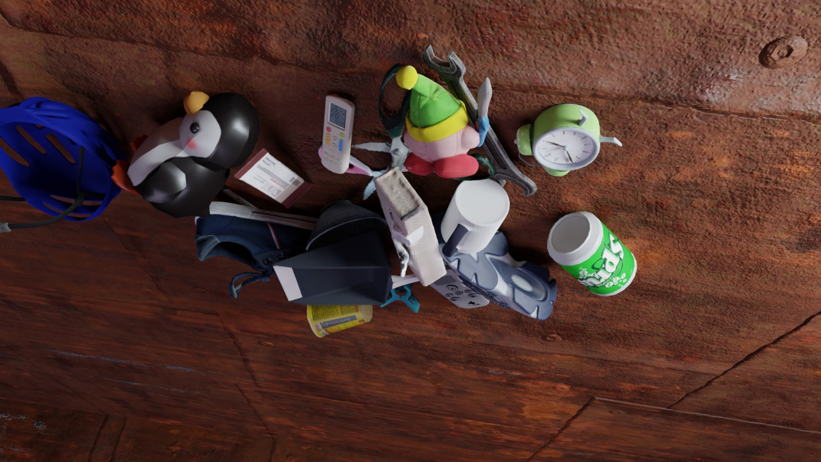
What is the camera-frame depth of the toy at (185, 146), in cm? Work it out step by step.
Edge pixels: (237, 93), (155, 208)
Actual size parallel to the image plane ≈ 18.8 cm
Apparent size = √((237 - 155)² + (208 - 93)²) = 141 px
Focal length ≈ 590 px
Depth = focal length × actual size / apparent size = 590 × 18.8 / 141 = 78.7 cm
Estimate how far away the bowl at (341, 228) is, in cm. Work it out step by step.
Edge pixels: (306, 244), (388, 228)
Actual size parallel to the image plane ≈ 13.2 cm
Apparent size = √((388 - 306)² + (244 - 228)²) = 84 px
Depth = focal length × actual size / apparent size = 590 × 13.2 / 84 = 92.7 cm
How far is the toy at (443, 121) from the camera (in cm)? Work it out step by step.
Edge pixels: (411, 66), (412, 173)
Actual size parallel to the image plane ≈ 12.4 cm
Apparent size = √((412 - 411)² + (173 - 66)²) = 107 px
Depth = focal length × actual size / apparent size = 590 × 12.4 / 107 = 68.4 cm
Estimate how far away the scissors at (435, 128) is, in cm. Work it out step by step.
Edge pixels: (378, 98), (491, 98)
Actual size parallel to the image plane ≈ 14.8 cm
Apparent size = 491 - 378 = 113 px
Depth = focal length × actual size / apparent size = 590 × 14.8 / 113 = 77.3 cm
